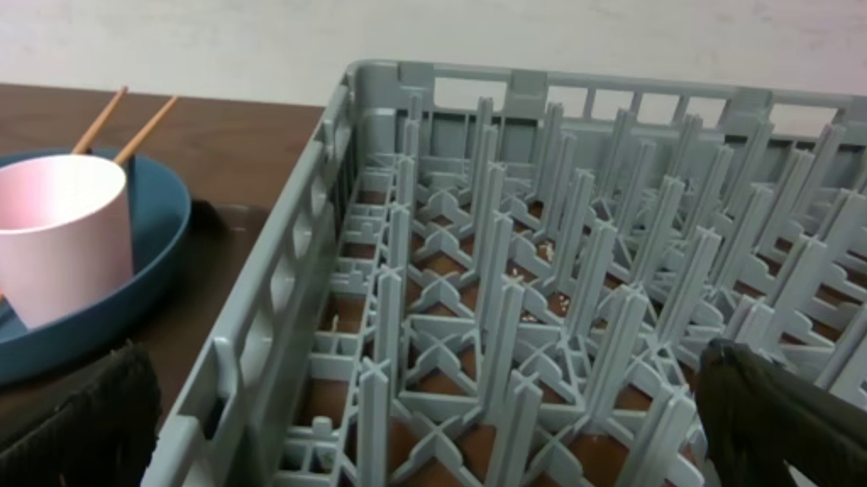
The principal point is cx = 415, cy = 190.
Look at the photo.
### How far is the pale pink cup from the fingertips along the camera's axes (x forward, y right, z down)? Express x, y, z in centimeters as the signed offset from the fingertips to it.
(16.8, -16.9, -0.8)

